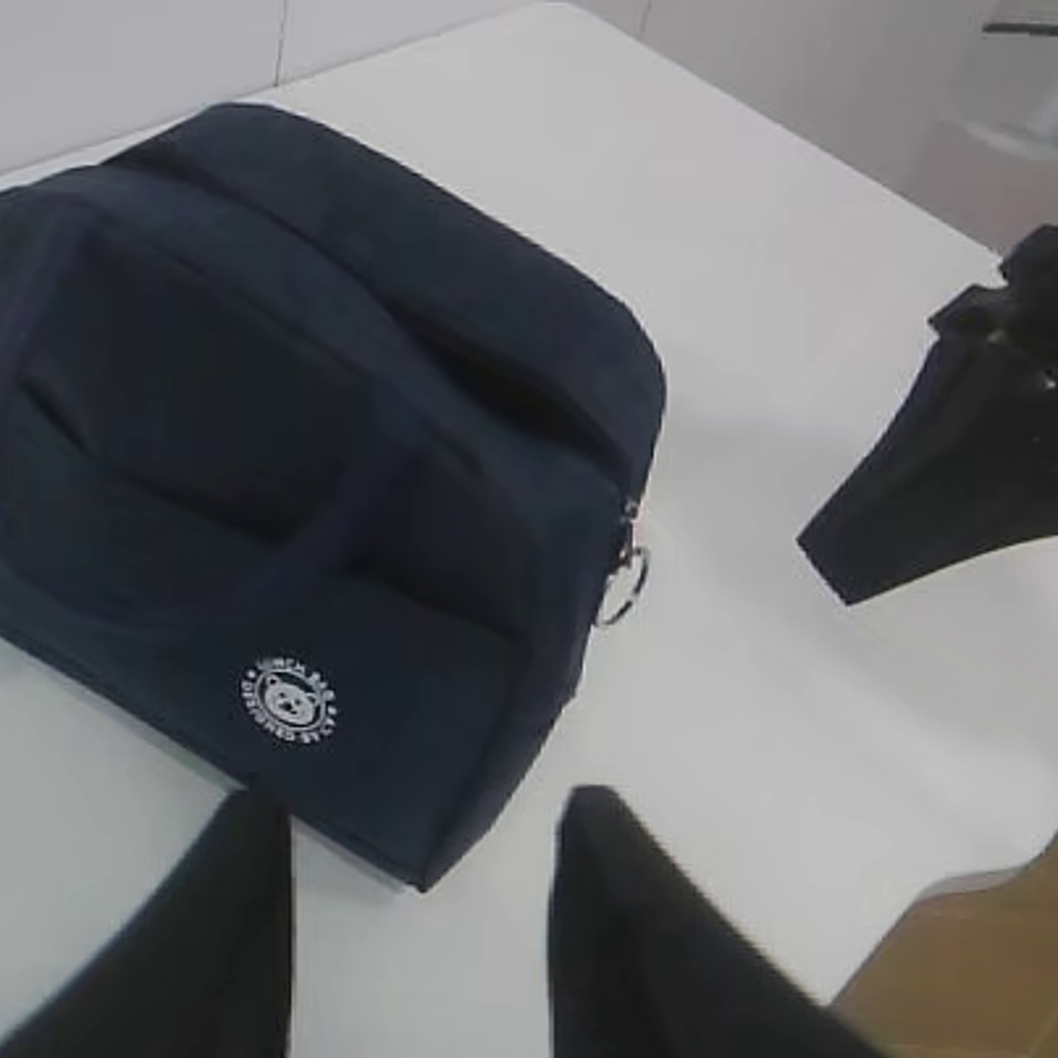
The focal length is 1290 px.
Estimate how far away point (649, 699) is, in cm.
52.6
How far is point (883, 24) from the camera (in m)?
1.309
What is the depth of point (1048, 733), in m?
0.552
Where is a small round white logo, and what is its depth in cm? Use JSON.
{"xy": [292, 699], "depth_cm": 39.9}
